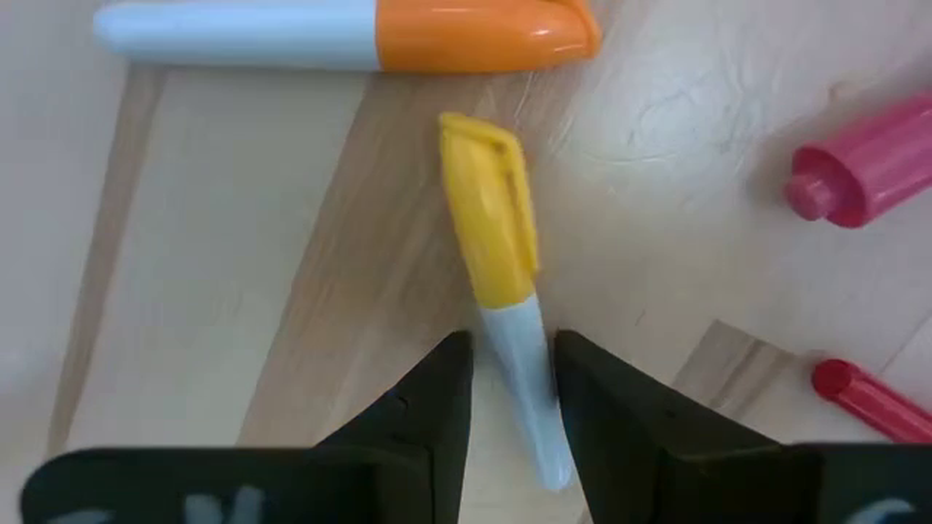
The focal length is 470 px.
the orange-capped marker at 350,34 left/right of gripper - left
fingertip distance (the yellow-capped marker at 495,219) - 0.038m
